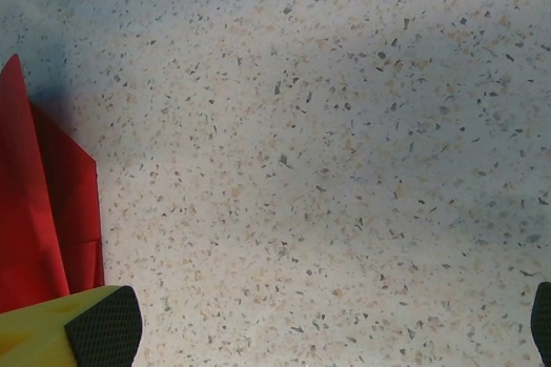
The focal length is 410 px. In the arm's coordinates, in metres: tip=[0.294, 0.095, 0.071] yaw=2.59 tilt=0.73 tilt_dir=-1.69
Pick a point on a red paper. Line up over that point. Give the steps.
Red paper: at (47, 249)
Going straight down, the gripper lands at: (396, 278)
Gap right in the image ≈ -0.177 m
Gap up in the image ≈ 0.009 m
Image right, in the arm's axes = (cos(yaw), sin(yaw)) = (cos(2.59), sin(2.59)) = (-0.852, 0.524)
Image up, in the arm's axes = (-sin(yaw), cos(yaw)) = (-0.524, -0.852)
Move = gap right × image right + gap up × image up = -0.177 × (-0.852, 0.524) + 0.009 × (-0.524, -0.852) = (0.146, -0.100) m
New position = tip + move = (0.294, 0.095) + (0.146, -0.100) = (0.440, -0.005) m
Length of the move = √(0.146² + (-0.100)²) = 0.177 m
Lined up before moving (within 0.02 m)? 0.177 ≥ 0.02, so no
